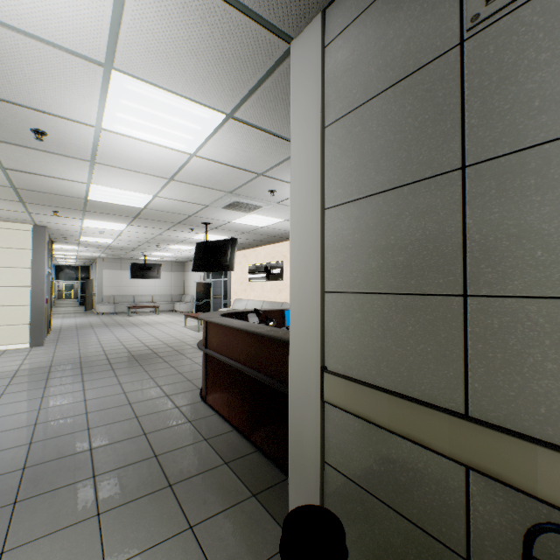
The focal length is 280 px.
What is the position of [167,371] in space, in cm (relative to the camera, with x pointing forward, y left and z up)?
(543, 218, -177)

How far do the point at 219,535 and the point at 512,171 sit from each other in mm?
2550

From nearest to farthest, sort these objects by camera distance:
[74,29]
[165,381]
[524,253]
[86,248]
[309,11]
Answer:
[524,253], [309,11], [74,29], [165,381], [86,248]

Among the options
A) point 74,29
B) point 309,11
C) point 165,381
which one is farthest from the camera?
point 165,381

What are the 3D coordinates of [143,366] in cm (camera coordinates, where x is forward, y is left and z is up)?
(577, 281, -178)

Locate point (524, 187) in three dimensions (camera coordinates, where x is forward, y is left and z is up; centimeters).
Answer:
(92, -80, 30)

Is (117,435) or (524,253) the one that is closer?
(524,253)

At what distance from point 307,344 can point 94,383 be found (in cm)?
467

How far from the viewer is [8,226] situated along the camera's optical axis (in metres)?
7.29

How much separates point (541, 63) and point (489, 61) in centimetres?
17

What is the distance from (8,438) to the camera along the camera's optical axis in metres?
3.01

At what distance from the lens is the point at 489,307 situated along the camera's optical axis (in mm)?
991

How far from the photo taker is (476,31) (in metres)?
1.04

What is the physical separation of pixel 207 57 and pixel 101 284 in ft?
57.7

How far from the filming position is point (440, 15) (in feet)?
3.76

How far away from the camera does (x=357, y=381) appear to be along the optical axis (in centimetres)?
138

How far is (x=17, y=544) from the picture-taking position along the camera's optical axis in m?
1.78

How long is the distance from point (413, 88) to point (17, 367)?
25.7ft

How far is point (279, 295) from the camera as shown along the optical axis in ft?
34.1

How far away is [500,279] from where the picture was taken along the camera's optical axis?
3.17 feet

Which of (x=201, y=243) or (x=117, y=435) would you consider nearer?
(x=117, y=435)

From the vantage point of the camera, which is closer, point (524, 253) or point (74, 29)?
point (524, 253)

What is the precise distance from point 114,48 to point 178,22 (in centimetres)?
56
